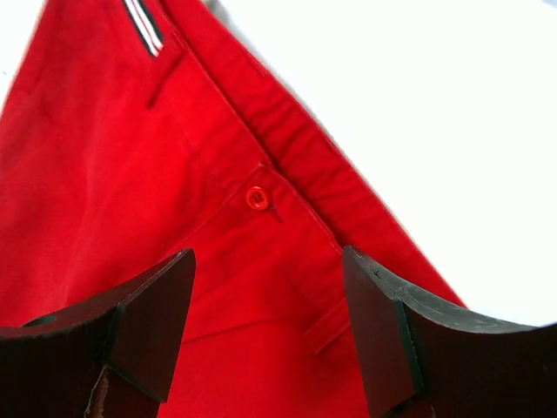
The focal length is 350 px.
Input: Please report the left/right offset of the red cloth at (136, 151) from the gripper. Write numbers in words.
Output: Left: nine centimetres
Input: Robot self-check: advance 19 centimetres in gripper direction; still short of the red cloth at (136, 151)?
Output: No
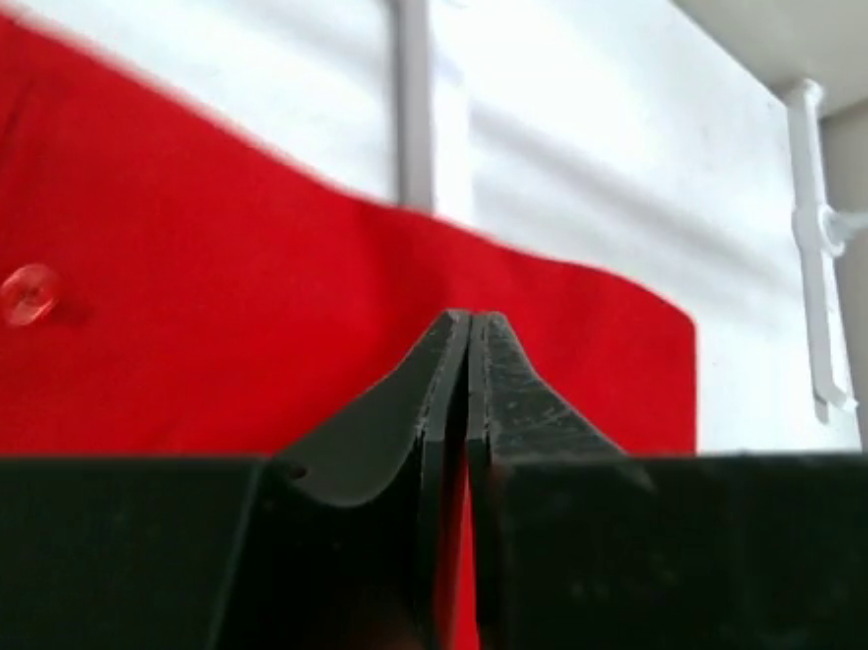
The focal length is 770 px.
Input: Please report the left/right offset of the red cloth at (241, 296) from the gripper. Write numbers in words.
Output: Left: eight centimetres
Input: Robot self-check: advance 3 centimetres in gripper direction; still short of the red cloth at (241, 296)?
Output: Yes
